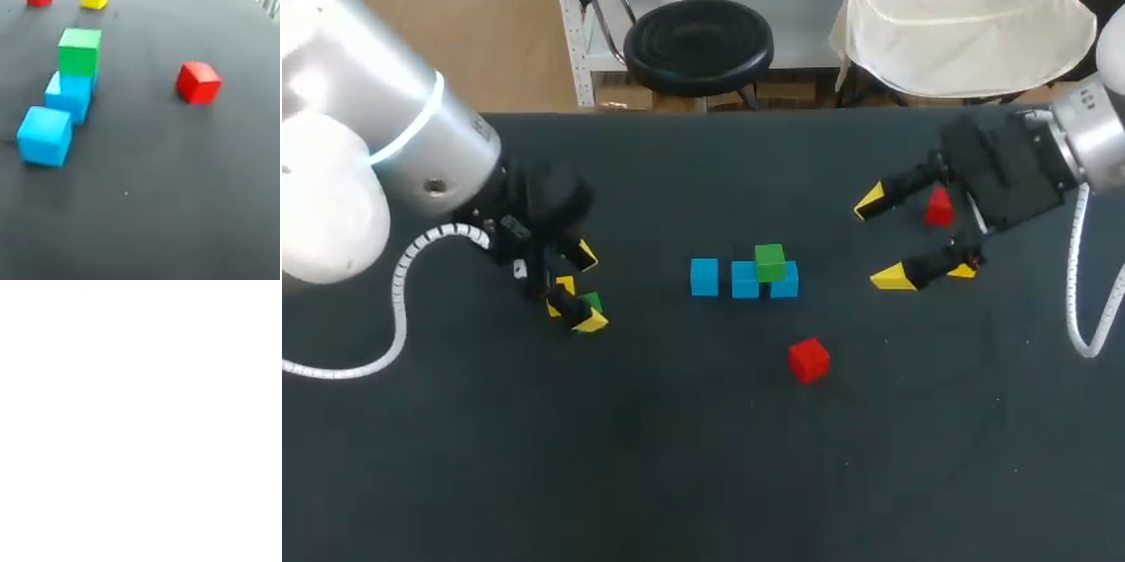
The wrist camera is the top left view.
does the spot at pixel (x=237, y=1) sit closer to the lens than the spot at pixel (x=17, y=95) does No
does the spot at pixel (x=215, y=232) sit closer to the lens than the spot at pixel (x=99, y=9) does Yes
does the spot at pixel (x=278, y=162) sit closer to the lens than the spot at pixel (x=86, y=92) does No
